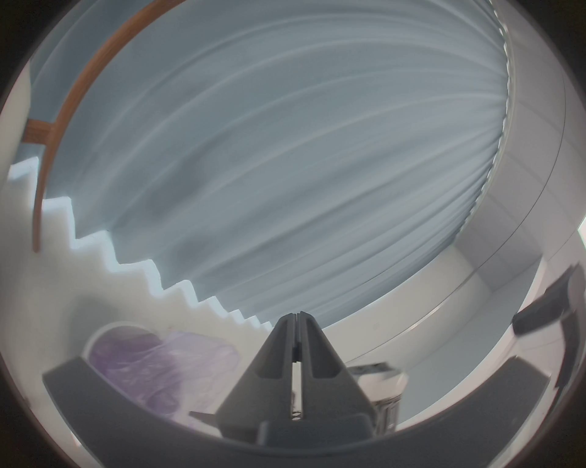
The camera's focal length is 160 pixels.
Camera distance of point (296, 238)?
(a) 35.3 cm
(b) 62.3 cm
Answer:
b
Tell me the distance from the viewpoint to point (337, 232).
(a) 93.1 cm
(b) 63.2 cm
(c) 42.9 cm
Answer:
b
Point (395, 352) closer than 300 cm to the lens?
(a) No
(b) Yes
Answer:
b
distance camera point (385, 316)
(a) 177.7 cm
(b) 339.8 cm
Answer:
a
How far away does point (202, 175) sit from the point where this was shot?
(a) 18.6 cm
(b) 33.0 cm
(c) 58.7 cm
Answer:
b
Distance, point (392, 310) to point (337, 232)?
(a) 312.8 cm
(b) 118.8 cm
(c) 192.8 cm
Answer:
c
